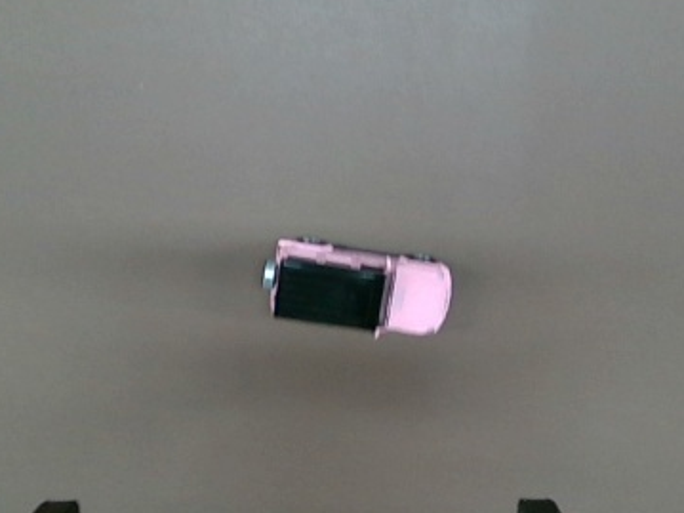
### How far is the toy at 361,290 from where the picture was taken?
approx. 49.5 centimetres

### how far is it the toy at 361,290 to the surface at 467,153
approx. 12.6 centimetres

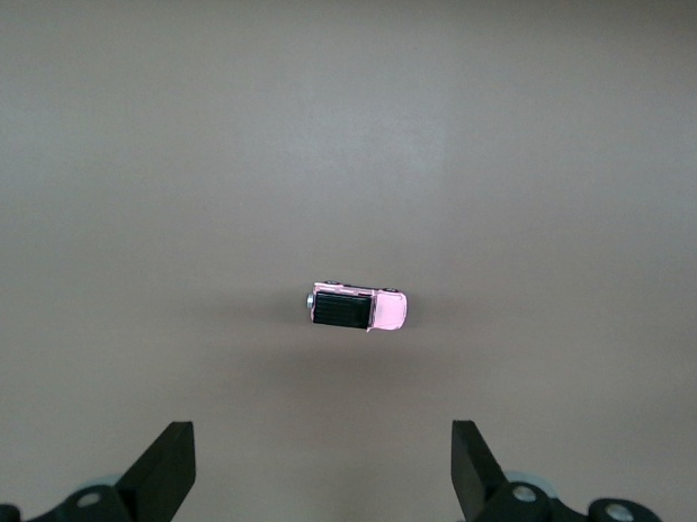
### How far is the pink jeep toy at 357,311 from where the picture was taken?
approx. 55.5 centimetres

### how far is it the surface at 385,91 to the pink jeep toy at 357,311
approx. 28.8 centimetres

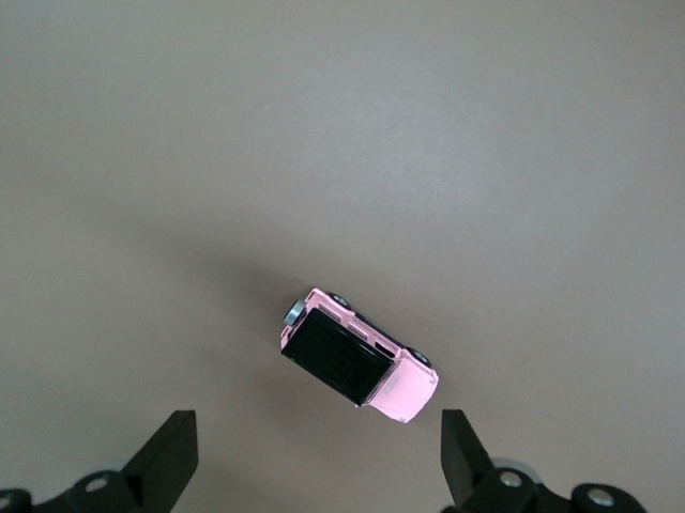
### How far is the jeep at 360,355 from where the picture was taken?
approx. 29.4 centimetres

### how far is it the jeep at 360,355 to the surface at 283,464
approx. 14.2 centimetres

